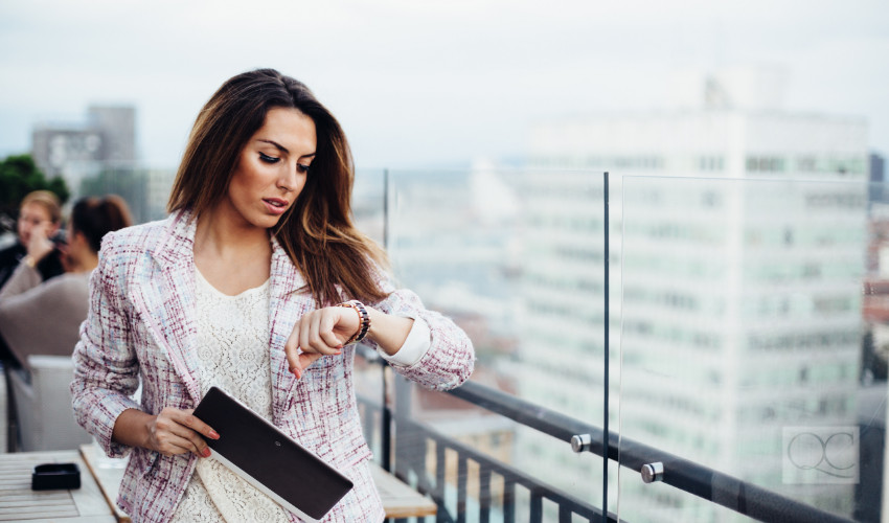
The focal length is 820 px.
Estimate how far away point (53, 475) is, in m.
1.901
